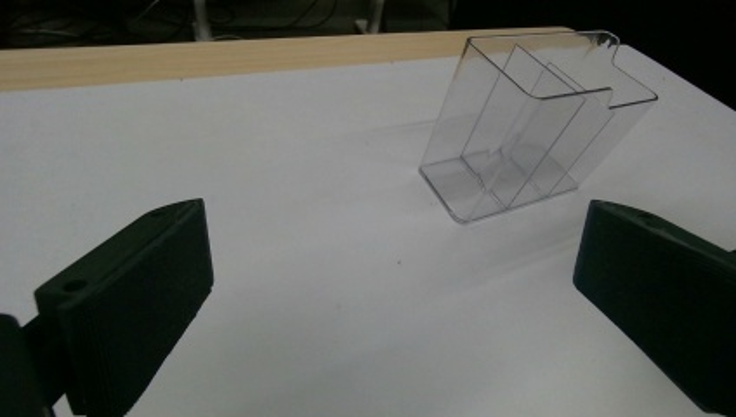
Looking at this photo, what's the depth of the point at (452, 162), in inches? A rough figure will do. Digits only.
10
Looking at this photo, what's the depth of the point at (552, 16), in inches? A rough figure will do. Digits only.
42
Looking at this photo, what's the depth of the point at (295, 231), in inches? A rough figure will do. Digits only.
9
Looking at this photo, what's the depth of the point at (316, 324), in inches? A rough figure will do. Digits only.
8
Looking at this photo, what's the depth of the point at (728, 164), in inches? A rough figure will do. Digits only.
15
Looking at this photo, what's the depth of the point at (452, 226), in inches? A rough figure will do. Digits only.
10
